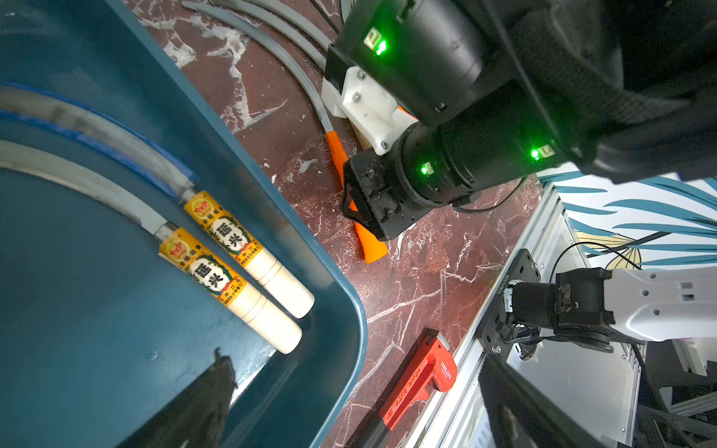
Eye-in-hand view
Looking at this photo, what's the depth of the spot at pixel (411, 365)? [centimeters] Reply in plain English.
It's 29.6 centimeters away.
Compared to the spot at pixel (422, 87), how much farther from the lens is the spot at pixel (418, 273)? [centimeters] Reply in plain English.
Depth difference is 22.6 centimeters.
Along the viewing direction, how far away is the spot at pixel (263, 396)? [centimeters] Reply in plain English.
It's roughly 20.9 centimeters from the lens.
Please estimate how far the spot at pixel (142, 243) lies from the spot at pixel (418, 273). [centimeters] Reply in plain English.
Close to 28.5 centimeters.
